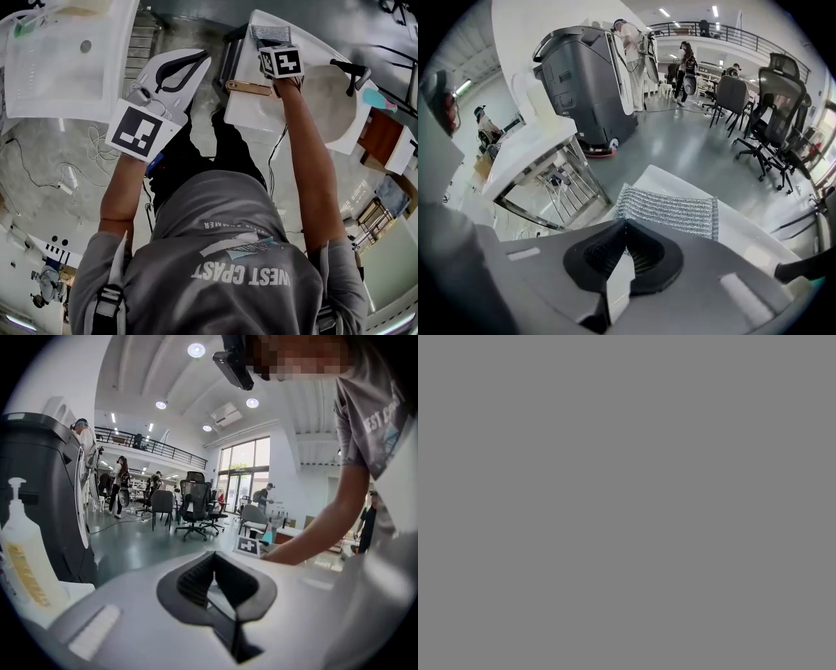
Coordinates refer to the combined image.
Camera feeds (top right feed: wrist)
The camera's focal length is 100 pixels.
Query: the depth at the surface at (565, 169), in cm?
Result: 101.2 centimeters
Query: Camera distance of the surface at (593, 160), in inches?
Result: 37.5 inches
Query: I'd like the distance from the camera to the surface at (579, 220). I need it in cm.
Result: 67.6 centimeters
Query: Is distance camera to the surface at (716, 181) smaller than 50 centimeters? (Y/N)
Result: N
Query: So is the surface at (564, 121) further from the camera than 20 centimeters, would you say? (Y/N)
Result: Y
